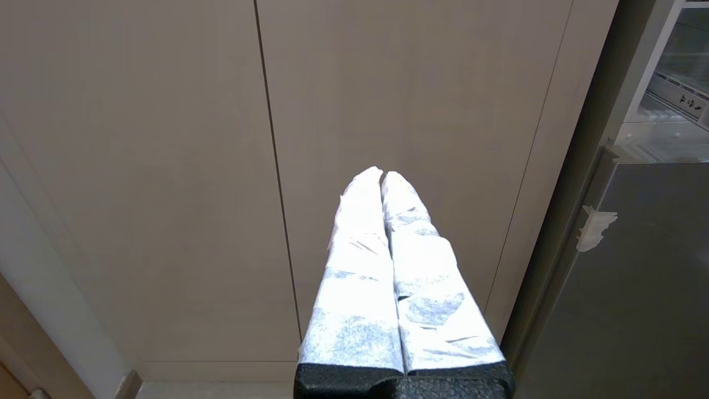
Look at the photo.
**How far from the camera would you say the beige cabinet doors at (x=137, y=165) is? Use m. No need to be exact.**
The beige cabinet doors at (x=137, y=165) sits about 0.93 metres away.

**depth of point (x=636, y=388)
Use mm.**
Maybe 1323 millimetres.

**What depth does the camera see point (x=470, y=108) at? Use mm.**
It's about 846 millimetres away.

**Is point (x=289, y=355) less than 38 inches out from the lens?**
No

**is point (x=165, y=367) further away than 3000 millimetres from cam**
No

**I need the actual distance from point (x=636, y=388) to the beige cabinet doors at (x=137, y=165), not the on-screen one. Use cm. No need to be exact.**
Looks like 167 centimetres.

